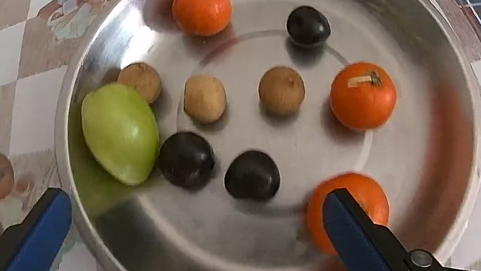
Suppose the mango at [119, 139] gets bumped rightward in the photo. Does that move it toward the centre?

yes

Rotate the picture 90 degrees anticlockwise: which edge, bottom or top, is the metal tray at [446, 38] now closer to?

top

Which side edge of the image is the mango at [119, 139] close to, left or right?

left

